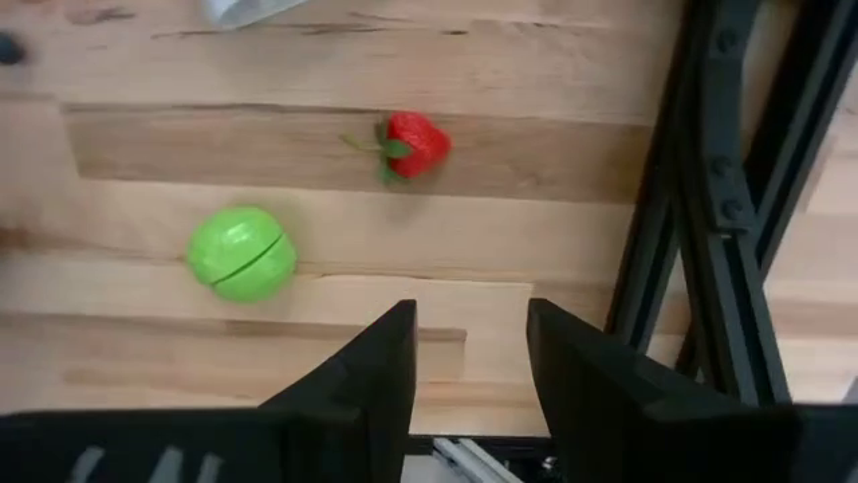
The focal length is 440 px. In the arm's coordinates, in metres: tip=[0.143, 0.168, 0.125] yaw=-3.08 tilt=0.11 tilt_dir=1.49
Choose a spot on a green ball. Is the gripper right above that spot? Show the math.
Green ball: at (241, 252)
Spot straight below the gripper: (461, 160)
Offset right in the image ≈ -0.107 m
Offset up in the image ≈ -0.034 m
Image right, in the arm's axes = (cos(yaw), sin(yaw)) = (cos(-3.08), sin(-3.08)) = (-0.998, -0.062)
Image up, in the arm's axes = (-sin(yaw), cos(yaw)) = (0.062, -0.998)
Move = offset right * image right + offset up * image up = -0.107 * (-0.998, -0.062) + (-0.034) * (0.062, -0.998) = (0.105, 0.041) m
Target = tip + move = (0.143, 0.168) + (0.105, 0.041) = (0.248, 0.209) m
Distance to move = sqrt(0.105^2 + 0.041^2) = 0.113 m
Lined up (within 0.02 m)? 0.113 >= 0.02, so no
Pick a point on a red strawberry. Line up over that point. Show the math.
Red strawberry: at (410, 142)
Spot straight below the gripper: (461, 160)
Offset right in the image ≈ -0.024 m
Offset up in the image ≈ 0.017 m
Image right, in the arm's axes = (cos(yaw), sin(yaw)) = (cos(-3.08), sin(-3.08)) = (-0.998, -0.062)
Image up, in the arm's axes = (-sin(yaw), cos(yaw)) = (0.062, -0.998)
Move = offset right * image right + offset up * image up = -0.024 * (-0.998, -0.062) + 0.017 * (0.062, -0.998) = (0.025, -0.015) m
Target = tip + move = (0.143, 0.168) + (0.025, -0.015) = (0.168, 0.153) m
Distance to move = sqrt(0.025^2 + (-0.015)^2) = 0.029 m
Lined up before the move (within 0.02 m)? 0.029 >= 0.02, so no
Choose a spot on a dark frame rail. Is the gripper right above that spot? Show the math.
Dark frame rail: at (697, 201)
Spot straight below the gripper: (461, 160)
Offset right in the image ≈ 0.102 m
Offset up in the image ≈ -0.003 m
Image right, in the arm's axes = (cos(yaw), sin(yaw)) = (cos(-3.08), sin(-3.08)) = (-0.998, -0.062)
Image up, in the arm's axes = (-sin(yaw), cos(yaw)) = (0.062, -0.998)
Move = offset right * image right + offset up * image up = 0.102 * (-0.998, -0.062) + (-0.003) * (0.062, -0.998) = (-0.102, -0.003) m
Target = tip + move = (0.143, 0.168) + (-0.102, -0.003) = (0.041, 0.165) m
Distance to move = sqrt((-0.102)^2 + (-0.003)^2) = 0.102 m
Lined up (within 0.02 m)? 0.102 >= 0.02, so no
